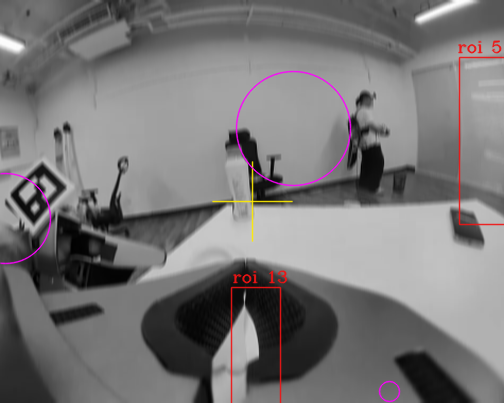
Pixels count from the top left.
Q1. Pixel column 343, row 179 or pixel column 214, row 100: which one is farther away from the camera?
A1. pixel column 343, row 179

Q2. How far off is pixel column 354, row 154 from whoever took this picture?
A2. 7.6 feet

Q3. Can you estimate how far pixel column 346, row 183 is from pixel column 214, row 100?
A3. 9.1 feet

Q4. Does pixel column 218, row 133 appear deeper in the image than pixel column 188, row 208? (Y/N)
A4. N

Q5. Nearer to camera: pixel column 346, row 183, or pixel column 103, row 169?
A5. pixel column 103, row 169

